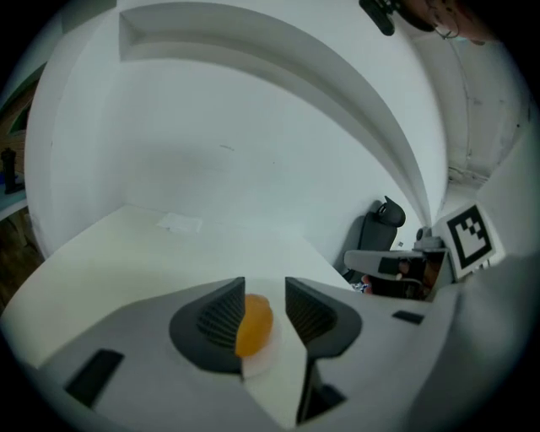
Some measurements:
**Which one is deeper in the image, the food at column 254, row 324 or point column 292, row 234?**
Point column 292, row 234

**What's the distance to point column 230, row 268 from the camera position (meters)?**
Approx. 0.286 meters

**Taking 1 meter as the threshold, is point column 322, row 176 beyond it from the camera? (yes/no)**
No

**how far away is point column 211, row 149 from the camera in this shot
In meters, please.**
Approx. 0.369 meters

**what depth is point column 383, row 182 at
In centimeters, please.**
Approx. 67.6 centimeters

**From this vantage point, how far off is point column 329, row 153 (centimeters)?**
Approx. 49.2 centimeters

